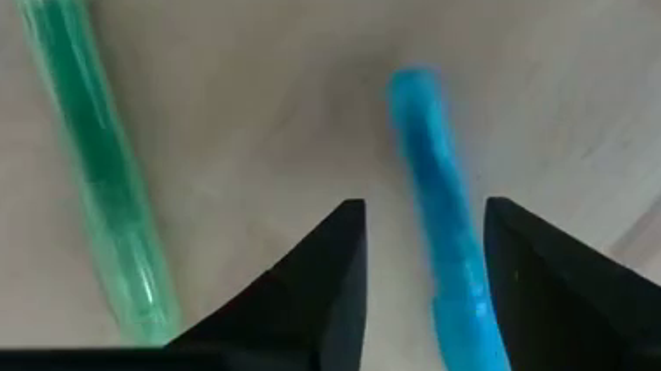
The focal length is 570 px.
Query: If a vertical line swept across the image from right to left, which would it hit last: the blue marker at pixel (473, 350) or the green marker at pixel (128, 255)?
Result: the green marker
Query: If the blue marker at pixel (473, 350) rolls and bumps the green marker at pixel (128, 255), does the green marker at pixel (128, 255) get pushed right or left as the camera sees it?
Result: left
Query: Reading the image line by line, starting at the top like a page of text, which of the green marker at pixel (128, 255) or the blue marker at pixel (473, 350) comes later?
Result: the blue marker
